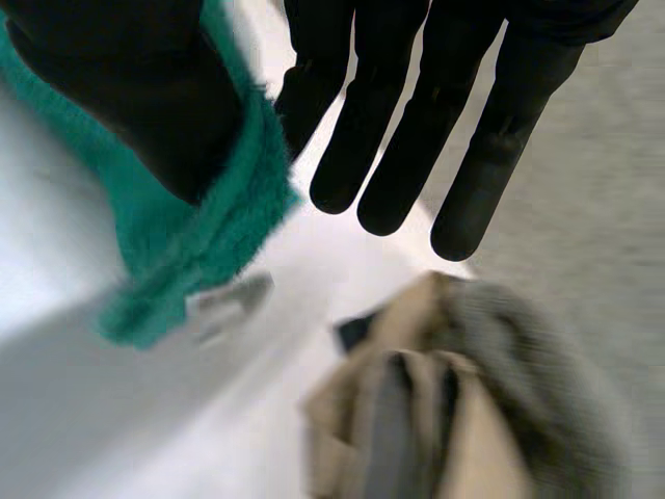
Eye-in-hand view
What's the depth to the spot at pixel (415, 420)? About 24.7 cm.
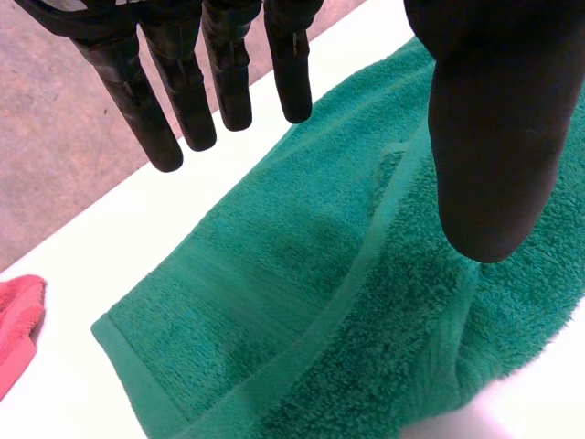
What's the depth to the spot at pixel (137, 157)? About 61.1 cm.
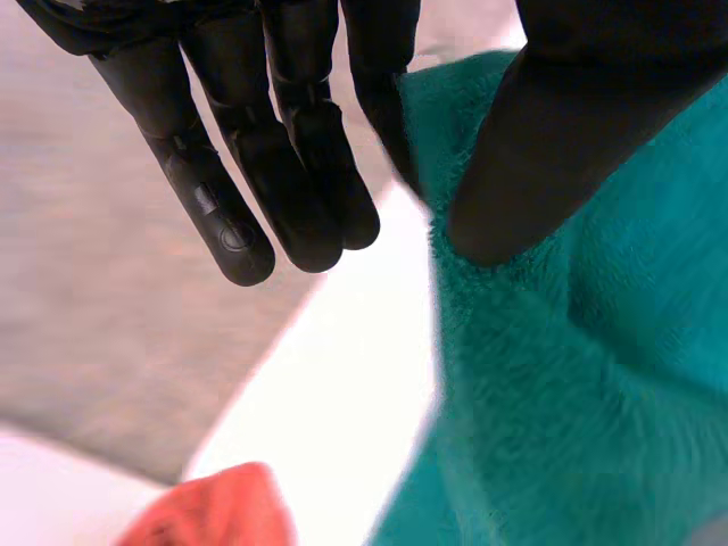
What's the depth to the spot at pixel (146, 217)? About 55.8 cm.
